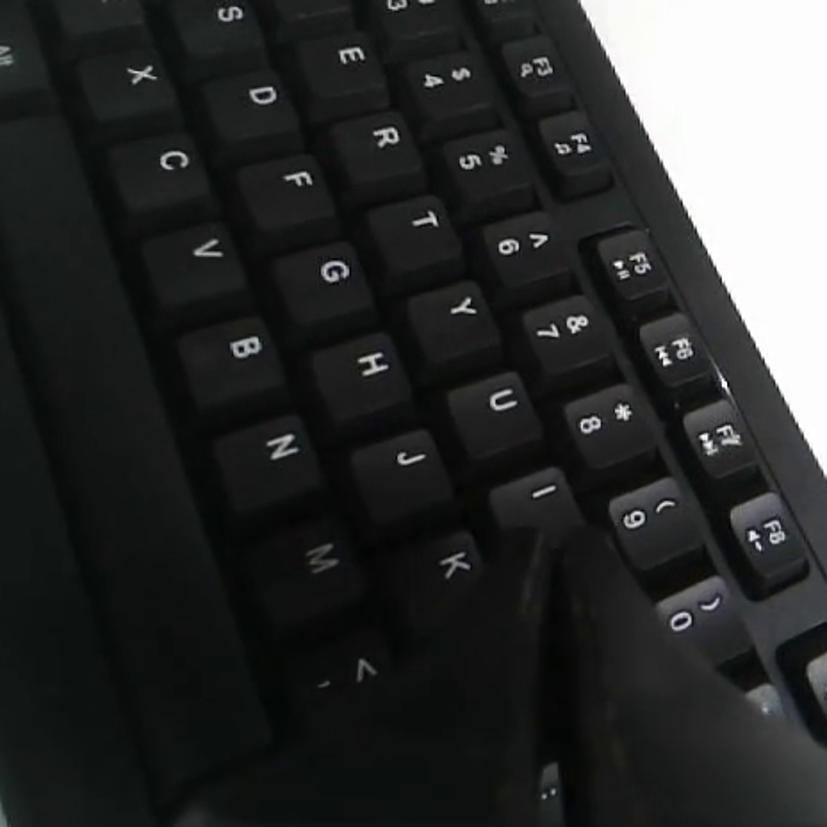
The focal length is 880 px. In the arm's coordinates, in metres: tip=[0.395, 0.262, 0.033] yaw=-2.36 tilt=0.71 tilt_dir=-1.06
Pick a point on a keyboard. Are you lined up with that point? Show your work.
Keyboard: pixel (352, 298)
Spot straight below the gripper: (512, 644)
Gap right in the image ≈ -0.031 m
Gap up in the image ≈ 0.059 m
Image right, in the arm's axes = (cos(yaw), sin(yaw)) = (cos(-2.36), sin(-2.36)) = (-0.710, -0.704)
Image up, in the arm's axes = (-sin(yaw), cos(yaw)) = (0.704, -0.710)
Move = gap right × image right + gap up × image up = -0.031 × (-0.710, -0.704) + 0.059 × (0.704, -0.710) = (0.064, -0.020) m
Goal = tip + move = (0.395, 0.262) + (0.064, -0.020) = (0.459, 0.242) m
Distance to move = √(0.064² + (-0.020)²) = 0.067 m
Lined up (within 0.02 m)? 0.067 ≥ 0.02, so no
